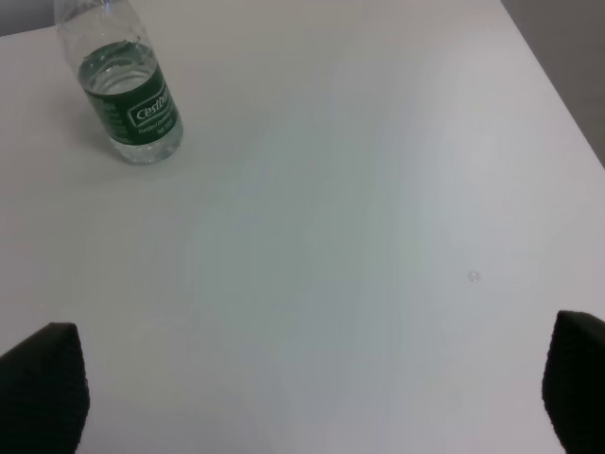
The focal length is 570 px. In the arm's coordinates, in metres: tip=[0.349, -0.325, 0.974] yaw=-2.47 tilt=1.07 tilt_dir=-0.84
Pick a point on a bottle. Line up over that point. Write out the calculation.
Bottle: at (127, 100)
Spot straight below the gripper: below the picture
Error right in the picture ≈ -0.144 m
Error up in the picture ≈ 0.286 m
Picture right, in the arm's axes = (cos(yaw), sin(yaw)) = (cos(-2.47), sin(-2.47)) = (-0.783, -0.622)
Picture up, in the arm's axes = (-sin(yaw), cos(yaw)) = (0.622, -0.783)
Move = error right × picture right + error up × picture up = -0.144 × (-0.783, -0.622) + 0.286 × (0.622, -0.783) = (0.291, -0.134) m
Target = tip + move = (0.349, -0.325) + (0.291, -0.134) = (0.640, -0.459) m
Distance to move = √(0.291² + (-0.134)²) = 0.320 m
Already lined up (within 0.02 m)? 0.320 ≥ 0.02, so no
